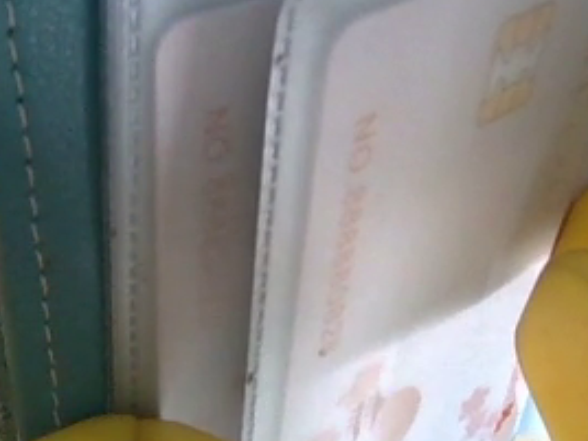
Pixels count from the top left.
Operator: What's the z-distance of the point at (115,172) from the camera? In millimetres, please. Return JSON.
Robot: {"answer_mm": 72}
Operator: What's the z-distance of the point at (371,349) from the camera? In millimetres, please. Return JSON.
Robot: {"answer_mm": 98}
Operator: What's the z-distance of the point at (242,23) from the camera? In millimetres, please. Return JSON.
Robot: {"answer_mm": 68}
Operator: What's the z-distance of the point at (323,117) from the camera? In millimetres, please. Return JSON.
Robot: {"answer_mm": 73}
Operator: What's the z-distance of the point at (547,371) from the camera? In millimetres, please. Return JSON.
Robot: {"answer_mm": 104}
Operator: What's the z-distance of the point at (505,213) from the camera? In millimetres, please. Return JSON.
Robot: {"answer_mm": 102}
